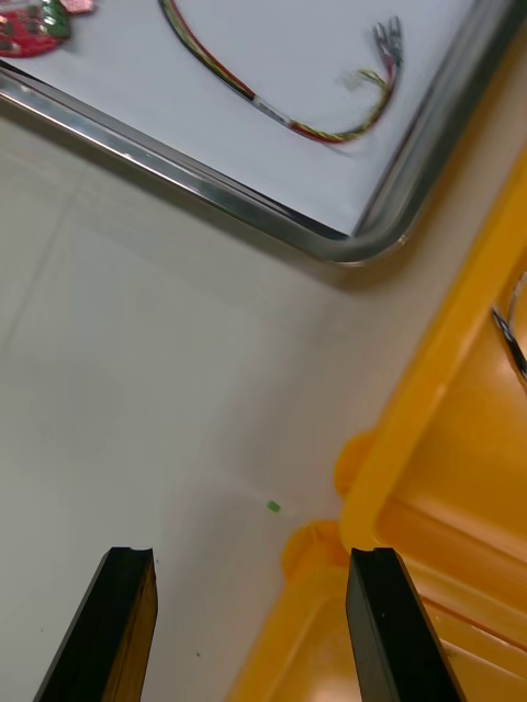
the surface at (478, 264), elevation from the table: 67 mm
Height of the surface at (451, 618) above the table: 65 mm
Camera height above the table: 258 mm
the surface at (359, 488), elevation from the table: 66 mm
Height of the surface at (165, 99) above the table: 0 mm
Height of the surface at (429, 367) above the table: 66 mm
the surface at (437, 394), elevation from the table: 66 mm
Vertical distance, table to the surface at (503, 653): 66 mm
